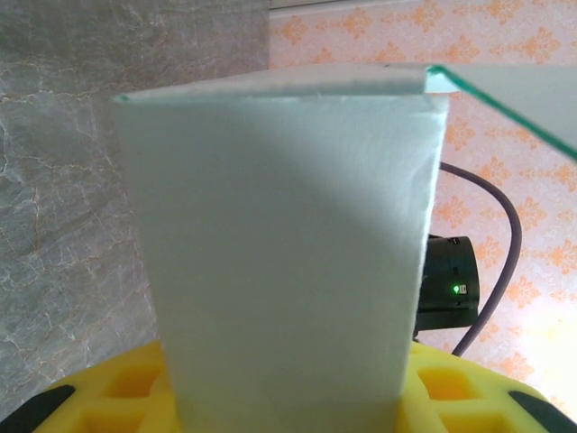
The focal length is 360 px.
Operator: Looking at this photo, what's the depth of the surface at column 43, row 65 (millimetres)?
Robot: 229 millimetres.
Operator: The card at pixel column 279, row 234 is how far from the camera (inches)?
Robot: 2.0 inches.
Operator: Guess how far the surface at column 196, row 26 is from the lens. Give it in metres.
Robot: 0.407 metres.
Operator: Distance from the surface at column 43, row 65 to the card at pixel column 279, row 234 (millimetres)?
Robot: 258 millimetres.
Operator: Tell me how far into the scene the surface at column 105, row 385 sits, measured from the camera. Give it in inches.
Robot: 2.5 inches.
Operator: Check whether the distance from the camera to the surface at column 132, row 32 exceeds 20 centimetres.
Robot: Yes.
